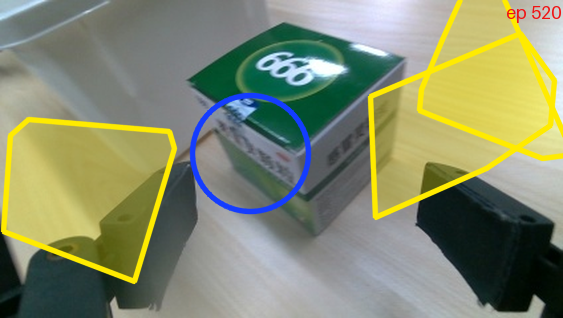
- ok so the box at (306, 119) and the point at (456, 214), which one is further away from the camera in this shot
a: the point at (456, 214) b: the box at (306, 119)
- b: the box at (306, 119)
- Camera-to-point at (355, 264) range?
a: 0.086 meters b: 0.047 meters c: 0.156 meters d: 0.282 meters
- c: 0.156 meters
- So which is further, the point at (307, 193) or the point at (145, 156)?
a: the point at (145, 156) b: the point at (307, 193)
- a: the point at (145, 156)
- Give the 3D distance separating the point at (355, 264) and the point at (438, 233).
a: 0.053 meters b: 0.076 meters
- b: 0.076 meters
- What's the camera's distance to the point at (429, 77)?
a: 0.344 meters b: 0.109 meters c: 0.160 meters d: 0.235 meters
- d: 0.235 meters
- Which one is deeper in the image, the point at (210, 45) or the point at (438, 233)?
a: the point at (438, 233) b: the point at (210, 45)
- b: the point at (210, 45)
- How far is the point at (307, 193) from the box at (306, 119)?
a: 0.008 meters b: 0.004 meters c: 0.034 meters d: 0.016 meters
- c: 0.034 meters
